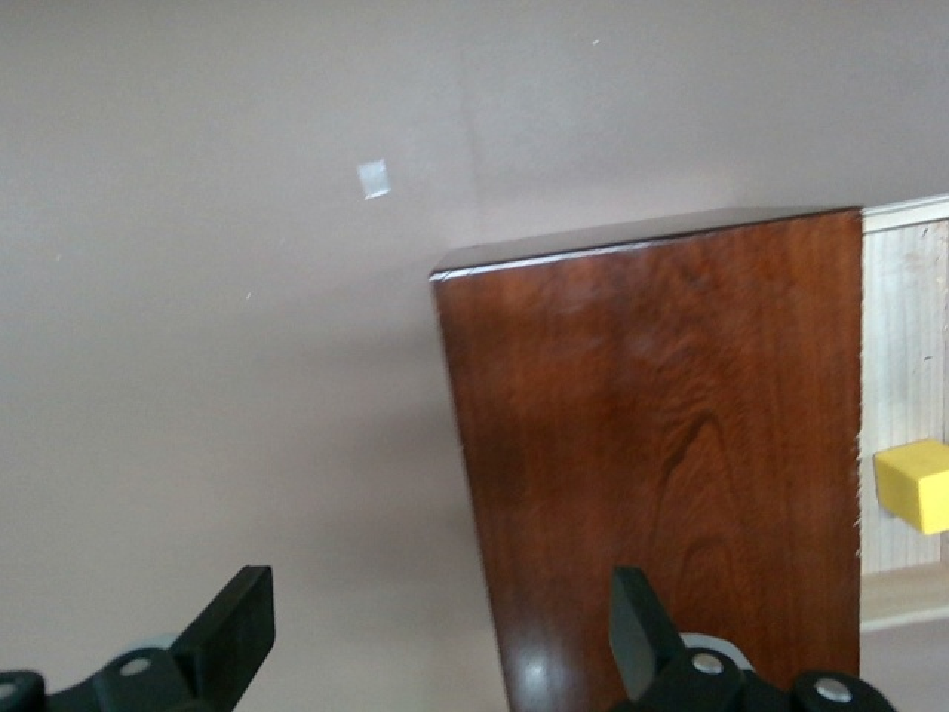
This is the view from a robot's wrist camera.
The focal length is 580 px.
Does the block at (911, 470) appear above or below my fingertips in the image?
above
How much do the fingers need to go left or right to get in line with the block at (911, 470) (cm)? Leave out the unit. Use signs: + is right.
34.0
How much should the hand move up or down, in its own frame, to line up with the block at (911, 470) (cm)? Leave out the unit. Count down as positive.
4.4
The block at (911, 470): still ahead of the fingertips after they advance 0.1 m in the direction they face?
yes
